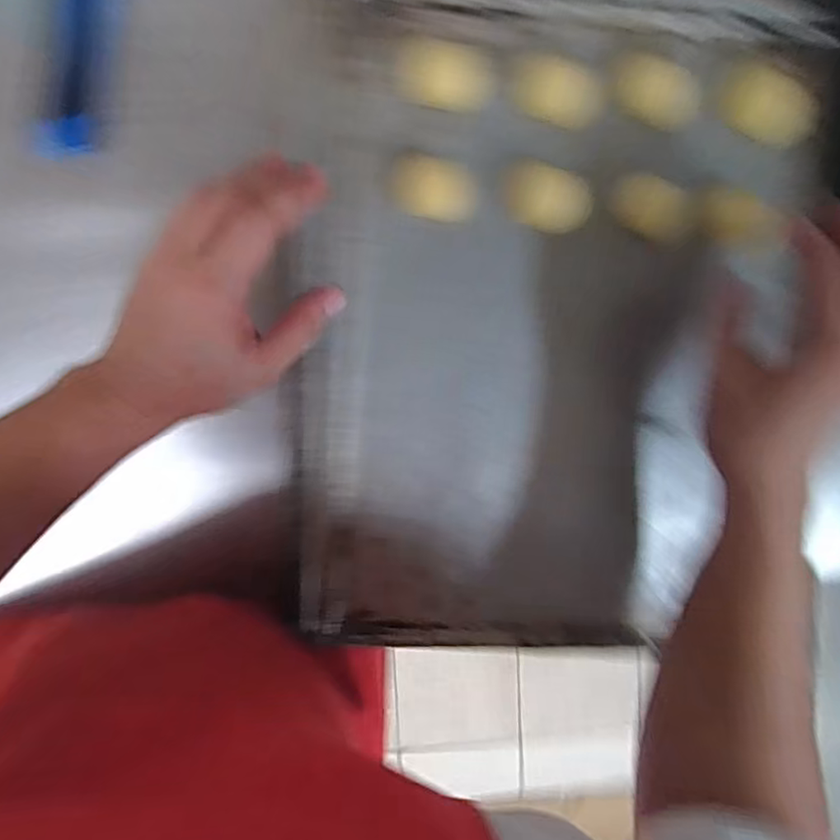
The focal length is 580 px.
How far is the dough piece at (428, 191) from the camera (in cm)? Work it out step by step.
Endpoints: (389, 186), (476, 186)
Physical span ≈ 5.7 cm
Span in pixels = 476 - 389 = 87 px
Depth = focal length * physical span / span in pixels = 580 * 5.7 / 87 = 38.0 cm
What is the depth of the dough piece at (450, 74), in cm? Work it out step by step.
Endpoints: (395, 74), (493, 74)
Physical span ≈ 6.4 cm
Span in pixels = 493 - 395 = 98 px
Depth = focal length * physical span / span in pixels = 580 * 6.4 / 98 = 37.9 cm
